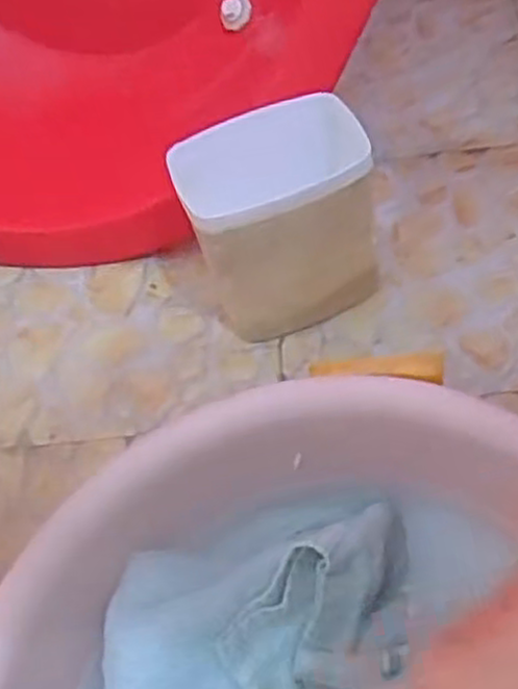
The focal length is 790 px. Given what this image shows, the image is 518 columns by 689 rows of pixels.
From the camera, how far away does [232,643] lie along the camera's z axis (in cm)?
46.8

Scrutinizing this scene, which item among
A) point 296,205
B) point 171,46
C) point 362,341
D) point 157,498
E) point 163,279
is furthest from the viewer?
point 171,46

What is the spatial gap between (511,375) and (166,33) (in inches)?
20.52

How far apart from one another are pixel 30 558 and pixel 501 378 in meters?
0.39

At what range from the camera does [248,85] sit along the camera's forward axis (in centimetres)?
88.8

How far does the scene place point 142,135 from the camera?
3.039ft

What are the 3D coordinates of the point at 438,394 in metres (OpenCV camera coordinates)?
(0.112, 0.031, 0.479)

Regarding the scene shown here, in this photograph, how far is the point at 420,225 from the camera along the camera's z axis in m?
0.75

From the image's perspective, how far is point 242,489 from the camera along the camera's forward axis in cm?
52.7

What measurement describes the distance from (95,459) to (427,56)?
568 mm

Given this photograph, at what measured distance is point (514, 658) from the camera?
272mm

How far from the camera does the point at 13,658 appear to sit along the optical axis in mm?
462

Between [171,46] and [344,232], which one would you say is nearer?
[344,232]

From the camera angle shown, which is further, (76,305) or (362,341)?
(76,305)

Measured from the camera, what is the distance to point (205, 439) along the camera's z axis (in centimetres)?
50.7

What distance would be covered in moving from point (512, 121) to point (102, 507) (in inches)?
23.10

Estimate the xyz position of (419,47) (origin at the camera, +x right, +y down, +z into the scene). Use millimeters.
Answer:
(184, -337, 887)

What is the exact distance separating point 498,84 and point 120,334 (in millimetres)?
484

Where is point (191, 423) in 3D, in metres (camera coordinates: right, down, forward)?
(-0.040, 0.049, 0.501)

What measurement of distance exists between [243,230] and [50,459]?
0.26 meters

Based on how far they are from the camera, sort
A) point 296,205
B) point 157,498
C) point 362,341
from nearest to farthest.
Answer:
point 157,498 < point 296,205 < point 362,341

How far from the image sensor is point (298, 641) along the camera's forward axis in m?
0.47
